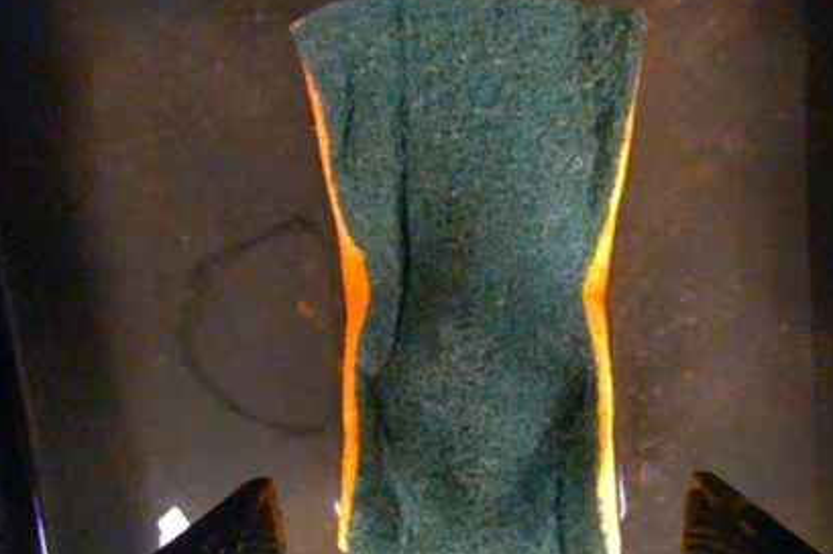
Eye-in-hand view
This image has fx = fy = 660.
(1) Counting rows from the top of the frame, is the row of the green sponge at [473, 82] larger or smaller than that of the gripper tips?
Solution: Smaller.
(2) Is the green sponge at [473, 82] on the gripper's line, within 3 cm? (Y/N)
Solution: N.
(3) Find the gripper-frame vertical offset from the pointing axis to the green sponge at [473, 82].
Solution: Up: 2.2 in.
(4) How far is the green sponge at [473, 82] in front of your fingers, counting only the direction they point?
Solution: About 1.1 in.
